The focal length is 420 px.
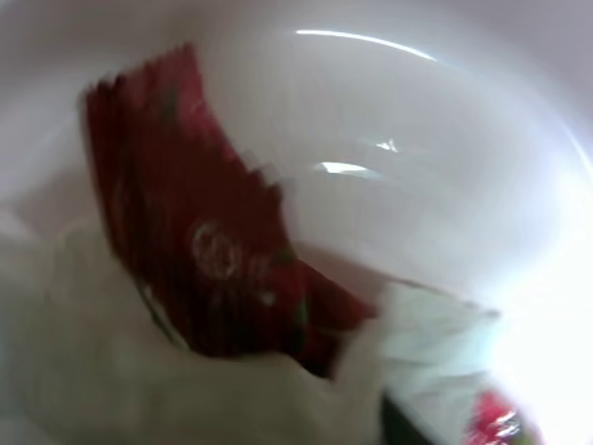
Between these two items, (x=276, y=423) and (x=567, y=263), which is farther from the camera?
(x=567, y=263)

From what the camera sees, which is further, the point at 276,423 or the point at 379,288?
the point at 379,288

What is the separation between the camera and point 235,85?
0.08 metres

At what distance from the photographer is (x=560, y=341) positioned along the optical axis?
0.322ft

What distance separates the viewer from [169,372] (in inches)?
3.14

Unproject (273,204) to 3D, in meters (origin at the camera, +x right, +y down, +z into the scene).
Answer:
(-0.005, -0.004, 0.089)

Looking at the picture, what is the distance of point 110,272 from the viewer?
0.08 meters

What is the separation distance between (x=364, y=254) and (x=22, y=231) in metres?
0.07

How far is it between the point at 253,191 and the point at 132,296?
33 mm

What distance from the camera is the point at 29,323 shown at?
0.08m

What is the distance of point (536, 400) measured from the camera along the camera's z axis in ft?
0.33

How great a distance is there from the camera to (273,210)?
8.9 centimetres

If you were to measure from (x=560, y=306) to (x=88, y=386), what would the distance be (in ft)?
0.34

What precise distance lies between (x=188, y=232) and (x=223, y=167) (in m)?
0.01

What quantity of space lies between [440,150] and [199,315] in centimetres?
6.0

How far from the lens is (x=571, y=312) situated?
3.83 inches

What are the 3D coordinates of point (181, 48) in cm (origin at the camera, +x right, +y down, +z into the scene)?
(-2.2, -3.2, 7.7)

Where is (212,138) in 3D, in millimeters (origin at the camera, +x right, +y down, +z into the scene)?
(-17, -17, 83)

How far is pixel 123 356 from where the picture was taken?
80 mm
